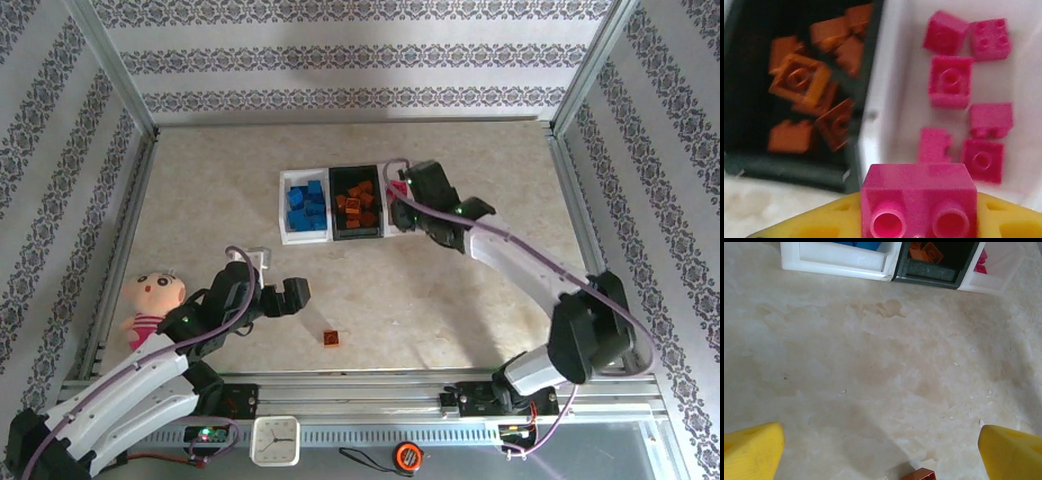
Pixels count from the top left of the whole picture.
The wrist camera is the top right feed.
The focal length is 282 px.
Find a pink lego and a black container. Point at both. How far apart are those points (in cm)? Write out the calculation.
Pink lego: pixel (919, 214), depth ≈ 7.5 cm
Black container: pixel (790, 164), depth ≈ 20.9 cm
Offset across the image ≈ 9.4 cm
Depth offset = 20.9 − 7.5 = 13.4 cm
Straight-line distance = √(offset across the image² + depth offset²) = √(9.4² + 13.4²) = 16.4 cm
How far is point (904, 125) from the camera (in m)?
0.250
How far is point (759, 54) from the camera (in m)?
0.235
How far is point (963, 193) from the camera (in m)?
0.074
